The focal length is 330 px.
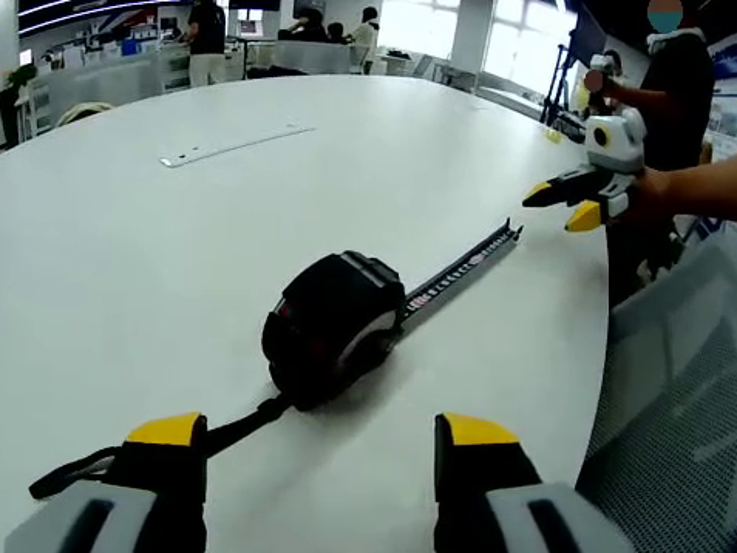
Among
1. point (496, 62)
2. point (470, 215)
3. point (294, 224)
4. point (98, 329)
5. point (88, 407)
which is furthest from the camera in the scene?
point (496, 62)

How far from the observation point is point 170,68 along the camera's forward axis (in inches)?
86.68

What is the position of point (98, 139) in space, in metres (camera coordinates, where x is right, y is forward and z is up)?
(-0.547, 0.452, 0.283)

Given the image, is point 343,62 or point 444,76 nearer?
point 343,62

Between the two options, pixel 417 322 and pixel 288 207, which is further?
pixel 288 207

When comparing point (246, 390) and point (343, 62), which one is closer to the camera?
point (246, 390)

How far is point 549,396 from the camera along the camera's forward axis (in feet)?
0.733

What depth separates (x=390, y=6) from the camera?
468.8 centimetres

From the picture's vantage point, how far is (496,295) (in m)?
0.304

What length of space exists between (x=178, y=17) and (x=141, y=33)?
0.809 meters

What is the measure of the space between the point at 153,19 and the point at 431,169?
6.119 metres

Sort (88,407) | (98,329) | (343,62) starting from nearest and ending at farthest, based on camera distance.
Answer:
(88,407) < (98,329) < (343,62)

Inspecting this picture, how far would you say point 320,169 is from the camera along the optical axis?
1.441 feet

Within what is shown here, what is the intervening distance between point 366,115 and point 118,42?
502.9 centimetres

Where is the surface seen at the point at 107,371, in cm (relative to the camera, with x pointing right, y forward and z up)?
(-17.6, 16.3, -6.7)

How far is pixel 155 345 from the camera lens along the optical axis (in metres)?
0.191

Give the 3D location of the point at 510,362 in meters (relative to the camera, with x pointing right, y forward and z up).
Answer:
(0.118, 0.245, -0.070)

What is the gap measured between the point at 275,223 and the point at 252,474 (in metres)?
0.245

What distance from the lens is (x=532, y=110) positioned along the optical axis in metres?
2.835

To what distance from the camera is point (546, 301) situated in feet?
1.025

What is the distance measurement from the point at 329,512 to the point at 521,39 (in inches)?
239.82

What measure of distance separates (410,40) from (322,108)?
5769mm

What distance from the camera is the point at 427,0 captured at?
4.308 m
